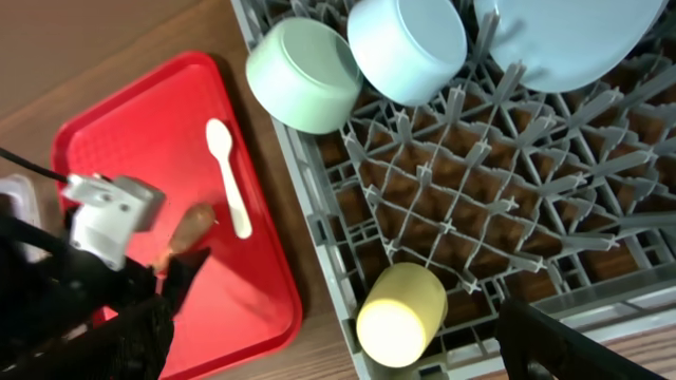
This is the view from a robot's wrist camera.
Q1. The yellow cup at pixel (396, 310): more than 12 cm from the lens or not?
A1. Yep

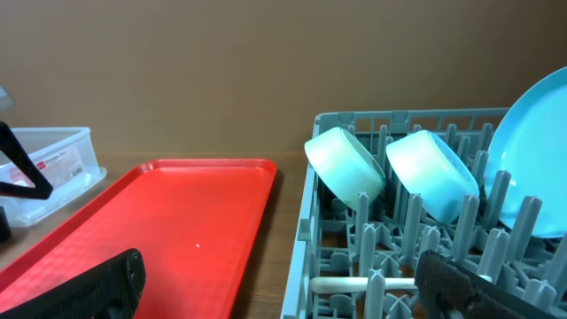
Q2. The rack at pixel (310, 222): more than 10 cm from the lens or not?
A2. Yep

